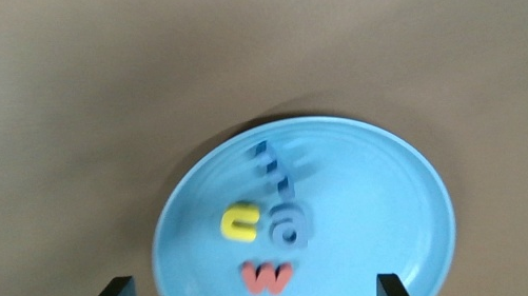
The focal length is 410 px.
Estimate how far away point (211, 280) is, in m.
0.283
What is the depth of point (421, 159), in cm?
25.1
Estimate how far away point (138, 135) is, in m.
0.249
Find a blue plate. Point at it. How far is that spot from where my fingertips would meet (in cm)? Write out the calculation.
Where the fingertips would meet: pixel (258, 280), depth: about 16.4 cm
Blue plate: pixel (372, 201), depth: about 27.8 cm
Ahead = object depth - fingertip depth = 27.8 - 16.4 = 11.4 cm
Right of the fingertips: about 7.0 cm
Down from the fingertips: about -1.2 cm
Total distance = sqrt(ahead^2 + right^2 + down^2) = sqrt(11.4^2 + 7.0^2 + (-1.2)^2) = 13.4 cm
